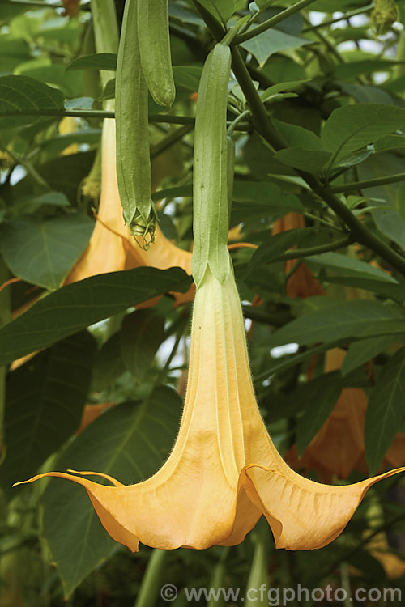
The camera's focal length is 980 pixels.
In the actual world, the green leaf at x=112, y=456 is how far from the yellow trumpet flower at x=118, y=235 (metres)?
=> 0.171 metres
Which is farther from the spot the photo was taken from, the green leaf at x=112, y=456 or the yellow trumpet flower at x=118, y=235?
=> The green leaf
